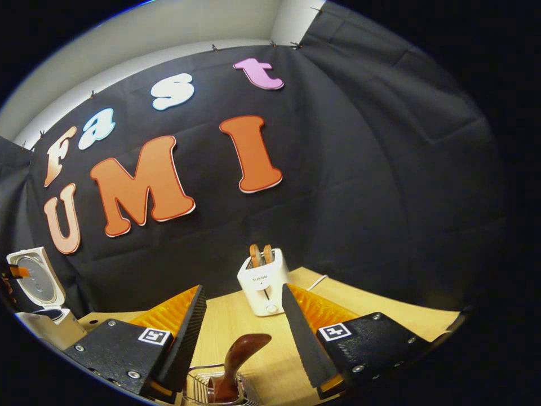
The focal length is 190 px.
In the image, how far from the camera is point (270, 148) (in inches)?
23.36

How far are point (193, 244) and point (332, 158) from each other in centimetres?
57.9

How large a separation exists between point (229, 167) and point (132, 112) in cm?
50.0

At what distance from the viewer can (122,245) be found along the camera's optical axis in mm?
443

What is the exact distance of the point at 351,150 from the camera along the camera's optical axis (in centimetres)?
55.9

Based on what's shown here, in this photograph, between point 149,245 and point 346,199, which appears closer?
point 149,245

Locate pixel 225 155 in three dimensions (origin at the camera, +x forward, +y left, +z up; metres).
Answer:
(0.550, 0.142, 0.175)

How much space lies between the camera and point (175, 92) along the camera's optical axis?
20.41 inches

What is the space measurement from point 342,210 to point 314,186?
0.14 metres

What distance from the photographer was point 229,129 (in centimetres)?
55.0

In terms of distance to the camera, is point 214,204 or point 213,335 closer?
point 213,335

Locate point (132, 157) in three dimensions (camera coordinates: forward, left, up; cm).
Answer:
(45.7, 45.6, 18.4)

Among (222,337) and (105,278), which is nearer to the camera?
(222,337)

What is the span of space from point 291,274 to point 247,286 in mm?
295

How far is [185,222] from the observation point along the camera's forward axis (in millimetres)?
515

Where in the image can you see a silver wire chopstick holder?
[203, 389]

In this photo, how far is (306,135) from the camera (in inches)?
24.48

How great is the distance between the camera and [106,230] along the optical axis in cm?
41.8
